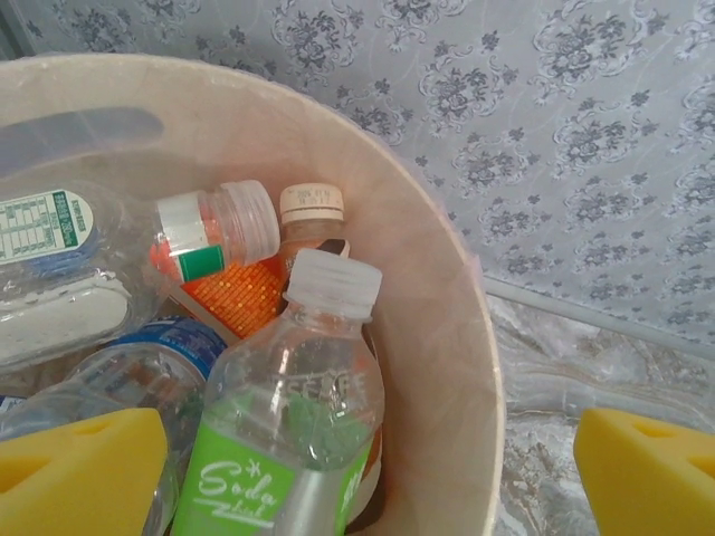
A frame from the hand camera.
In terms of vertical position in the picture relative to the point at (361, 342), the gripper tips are further down.
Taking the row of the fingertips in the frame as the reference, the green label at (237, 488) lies below it.
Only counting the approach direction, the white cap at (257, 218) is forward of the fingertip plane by 13.5 cm.
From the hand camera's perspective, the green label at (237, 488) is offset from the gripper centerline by 5.0 cm down.
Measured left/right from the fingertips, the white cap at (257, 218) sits 5.4 cm left.
